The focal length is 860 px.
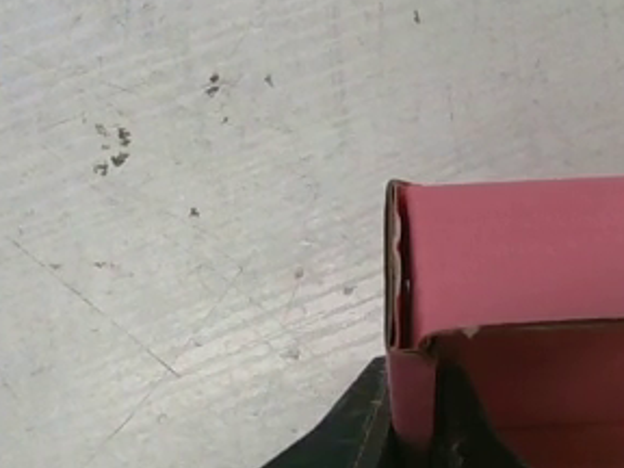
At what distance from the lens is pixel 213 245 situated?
0.613 ft

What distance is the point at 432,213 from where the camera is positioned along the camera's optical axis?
0.101 m

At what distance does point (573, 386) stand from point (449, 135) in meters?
0.067

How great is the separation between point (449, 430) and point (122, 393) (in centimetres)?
9.7

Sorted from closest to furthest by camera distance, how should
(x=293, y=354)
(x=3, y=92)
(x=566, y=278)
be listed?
(x=566, y=278) → (x=293, y=354) → (x=3, y=92)

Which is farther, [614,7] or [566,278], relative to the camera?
[614,7]

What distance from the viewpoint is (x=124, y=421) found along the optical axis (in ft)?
0.602

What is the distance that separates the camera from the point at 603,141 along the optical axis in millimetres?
176

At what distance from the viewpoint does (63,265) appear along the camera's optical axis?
0.192 m

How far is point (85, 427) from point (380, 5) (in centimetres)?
11.0

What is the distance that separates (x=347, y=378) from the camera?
0.177 meters

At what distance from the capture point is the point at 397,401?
114 millimetres

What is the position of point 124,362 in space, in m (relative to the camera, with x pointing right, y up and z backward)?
(-0.039, -0.027, -0.186)

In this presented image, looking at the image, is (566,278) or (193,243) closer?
(566,278)

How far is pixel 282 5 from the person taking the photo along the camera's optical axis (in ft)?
0.636

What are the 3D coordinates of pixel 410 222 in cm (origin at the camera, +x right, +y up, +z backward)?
(1.2, 0.1, -10.2)

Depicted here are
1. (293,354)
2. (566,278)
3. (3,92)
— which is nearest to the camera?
(566,278)

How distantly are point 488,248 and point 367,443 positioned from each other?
2.8cm

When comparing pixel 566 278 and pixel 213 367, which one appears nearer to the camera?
pixel 566 278

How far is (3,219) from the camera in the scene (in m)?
0.196

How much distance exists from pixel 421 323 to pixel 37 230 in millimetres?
123

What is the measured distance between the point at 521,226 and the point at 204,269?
10.0 centimetres

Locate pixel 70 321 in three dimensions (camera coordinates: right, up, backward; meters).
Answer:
(-0.050, -0.019, -0.190)
